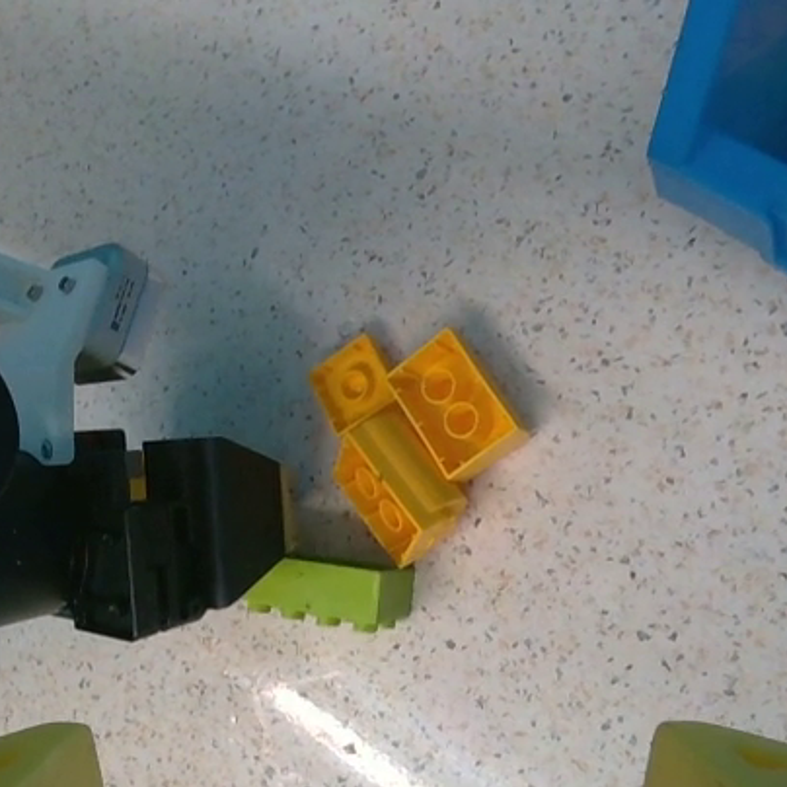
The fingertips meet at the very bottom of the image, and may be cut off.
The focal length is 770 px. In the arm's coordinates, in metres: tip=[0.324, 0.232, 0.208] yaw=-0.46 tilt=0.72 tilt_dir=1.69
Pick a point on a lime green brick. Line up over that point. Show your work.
Lime green brick: pixel (332, 593)
Going straight down, the gripper lands at: (613, 634)
Gap right in the image ≈ -0.096 m
Gap up in the image ≈ 0.015 m
Image right, in the arm's axes = (cos(yaw), sin(yaw)) = (cos(-0.46), sin(-0.46)) = (0.896, -0.444)
Image up, in the arm's axes = (-sin(yaw), cos(yaw)) = (0.444, 0.896)
Move = gap right * image right + gap up * image up = -0.096 * (0.896, -0.444) + 0.015 * (0.444, 0.896) = (-0.079, 0.056) m
Target = tip + move = (0.324, 0.232) + (-0.079, 0.056) = (0.245, 0.288) m
Distance to move = sqrt((-0.079)^2 + 0.056^2) = 0.097 m
Lined up before the move (within 0.02 m)? 0.097 >= 0.02, so no
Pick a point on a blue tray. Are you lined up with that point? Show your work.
Blue tray: pixel (760, 67)
Going straight down, the gripper lands at: (613, 634)
Gap right in the image ≈ 0.057 m
Gap up in the image ≈ 0.158 m
Image right, in the arm's axes = (cos(yaw), sin(yaw)) = (cos(-0.46), sin(-0.46)) = (0.896, -0.444)
Image up, in the arm's axes = (-sin(yaw), cos(yaw)) = (0.444, 0.896)
Move = gap right * image right + gap up * image up = 0.057 * (0.896, -0.444) + 0.158 * (0.444, 0.896) = (0.121, 0.116) m
Target = tip + move = (0.324, 0.232) + (0.121, 0.116) = (0.445, 0.348) m
Distance to move = sqrt(0.121^2 + 0.116^2) = 0.168 m
Lined up (within 0.02 m)? 0.168 >= 0.02, so no
